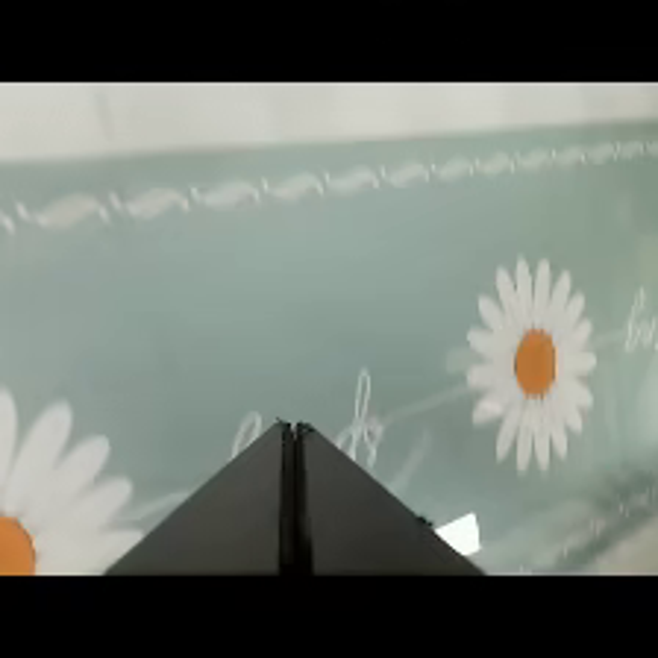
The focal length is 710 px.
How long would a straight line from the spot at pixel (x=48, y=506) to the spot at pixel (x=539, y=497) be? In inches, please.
11.2 in

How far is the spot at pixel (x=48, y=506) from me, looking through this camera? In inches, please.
10.2 in

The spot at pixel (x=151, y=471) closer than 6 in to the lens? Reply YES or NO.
NO

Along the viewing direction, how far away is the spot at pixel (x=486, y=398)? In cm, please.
39.2 cm

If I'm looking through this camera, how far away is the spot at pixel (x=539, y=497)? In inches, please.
16.5 in

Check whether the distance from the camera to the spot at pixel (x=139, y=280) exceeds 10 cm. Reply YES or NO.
YES

